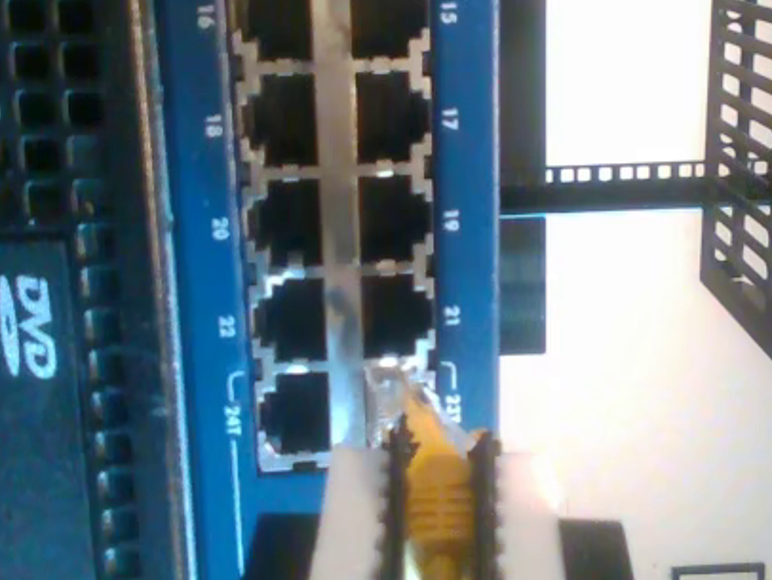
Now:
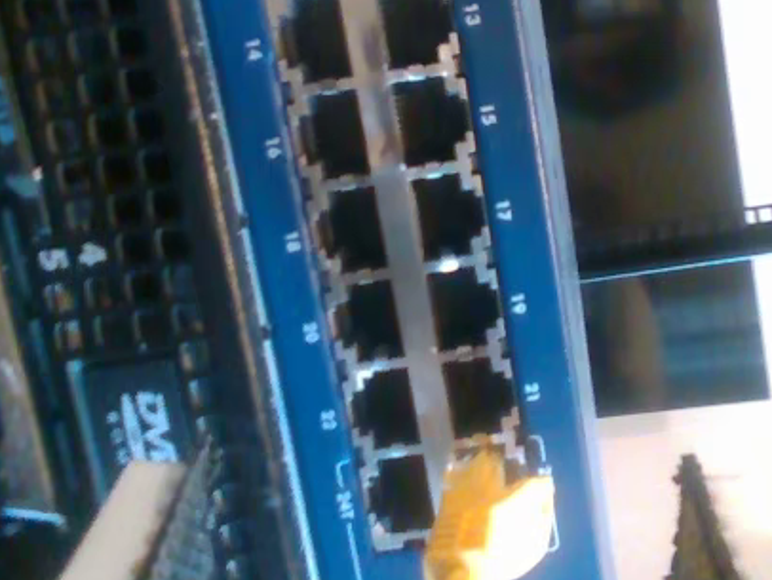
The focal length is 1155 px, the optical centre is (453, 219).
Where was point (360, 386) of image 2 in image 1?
[268, 293]
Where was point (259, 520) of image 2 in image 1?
[143, 430]
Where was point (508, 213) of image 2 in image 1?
[454, 122]
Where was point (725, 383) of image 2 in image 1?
[504, 336]
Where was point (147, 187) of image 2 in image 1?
[59, 39]
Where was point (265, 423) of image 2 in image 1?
[163, 324]
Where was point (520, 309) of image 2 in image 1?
[452, 226]
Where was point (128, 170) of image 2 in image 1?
[39, 16]
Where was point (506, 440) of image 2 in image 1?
[418, 364]
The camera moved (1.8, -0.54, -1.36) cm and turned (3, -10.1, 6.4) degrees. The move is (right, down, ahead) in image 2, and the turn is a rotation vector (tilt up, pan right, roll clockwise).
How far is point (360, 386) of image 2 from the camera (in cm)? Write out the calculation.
Same point in image 1: (268, 293)
Lens distortion: small
With the camera's turn undone = (268, 293) rotated by (-3, 10.1, -6.4) degrees = (485, 362)
Parallax in x = 485 - 360 = 125 px
Pixels from centre = 485 - 453 = 32 px
Depth = (focal length * move right - pixels from centre * move ahead) / parallax = (1155 * 1.8 - 32 * (-1.36)) / 125 = (2079 - (-43.52)) / 125 = 2122.52 / 125 = 17.0 cm
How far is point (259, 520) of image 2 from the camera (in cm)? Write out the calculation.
Same point in image 1: (143, 430)
Lens distortion: small
With the camera's turn undone = (143, 430) rotated by (-3, 10.1, -6.4) degrees = (379, 508)
Parallax in x = 379 - 259 = 120 px
Pixels from centre = 379 - 453 = -74 px
Depth = (focal length * move right - pixels from centre * move ahead) / parallax = (1155 * 1.8 - (-74) * (-1.36)) / 120 = (2079 - 100.64) / 120 = 1978.36 / 120 = 16.5 cm
